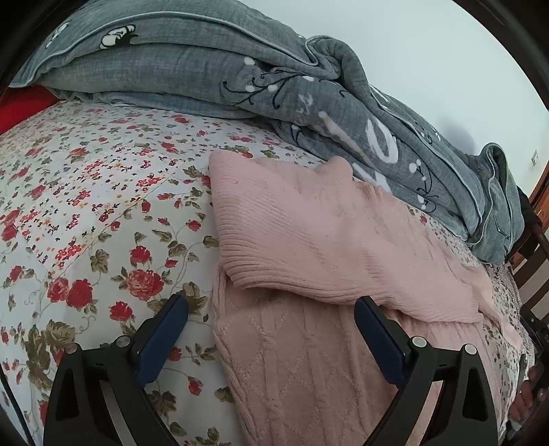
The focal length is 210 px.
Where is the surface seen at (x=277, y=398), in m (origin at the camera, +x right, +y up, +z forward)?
(0.003, -0.075, 0.078)

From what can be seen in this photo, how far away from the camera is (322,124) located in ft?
1.00

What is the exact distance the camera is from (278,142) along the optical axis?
33.1cm

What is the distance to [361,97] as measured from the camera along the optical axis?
1.004 ft

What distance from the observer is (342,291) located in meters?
0.12

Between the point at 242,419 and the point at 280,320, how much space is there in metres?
0.06

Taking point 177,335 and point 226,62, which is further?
point 226,62

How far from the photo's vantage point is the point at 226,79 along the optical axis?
0.844 feet

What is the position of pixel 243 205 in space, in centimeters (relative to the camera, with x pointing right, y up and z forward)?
(-1.9, 2.2, 14.0)

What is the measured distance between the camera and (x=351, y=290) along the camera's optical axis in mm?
120

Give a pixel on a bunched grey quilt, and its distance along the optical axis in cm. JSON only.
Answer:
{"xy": [309, 93], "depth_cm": 27.2}

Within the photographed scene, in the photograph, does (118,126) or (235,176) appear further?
(118,126)

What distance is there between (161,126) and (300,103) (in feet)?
0.71

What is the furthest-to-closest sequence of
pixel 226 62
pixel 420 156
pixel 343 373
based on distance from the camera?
1. pixel 420 156
2. pixel 226 62
3. pixel 343 373

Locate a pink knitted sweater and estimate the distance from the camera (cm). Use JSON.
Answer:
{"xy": [302, 261], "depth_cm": 12.7}

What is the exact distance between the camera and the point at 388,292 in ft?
0.42

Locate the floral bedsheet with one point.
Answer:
[86,206]

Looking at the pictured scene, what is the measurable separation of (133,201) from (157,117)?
23.0cm

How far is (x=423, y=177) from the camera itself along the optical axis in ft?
1.14

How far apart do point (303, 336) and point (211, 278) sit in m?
0.06
